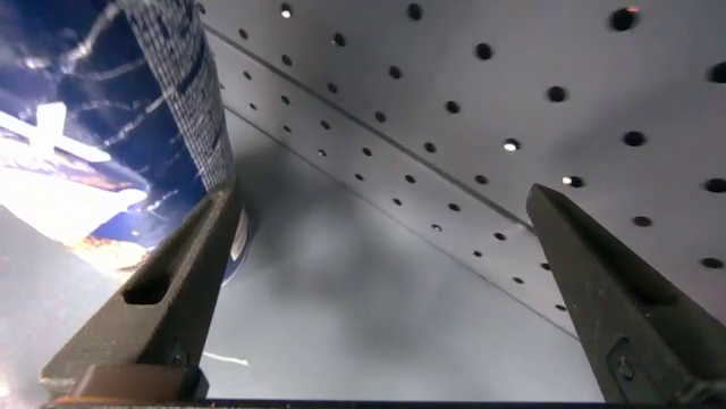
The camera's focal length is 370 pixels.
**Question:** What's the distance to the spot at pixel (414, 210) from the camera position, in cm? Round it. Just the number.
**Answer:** 20

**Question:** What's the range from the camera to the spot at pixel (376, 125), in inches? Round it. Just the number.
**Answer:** 7

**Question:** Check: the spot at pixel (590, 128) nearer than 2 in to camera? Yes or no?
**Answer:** No

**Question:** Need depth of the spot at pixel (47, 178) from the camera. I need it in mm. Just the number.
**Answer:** 104

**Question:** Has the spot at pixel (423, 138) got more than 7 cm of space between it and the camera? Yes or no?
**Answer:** Yes

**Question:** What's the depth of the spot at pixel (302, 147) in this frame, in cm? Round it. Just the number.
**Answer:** 22

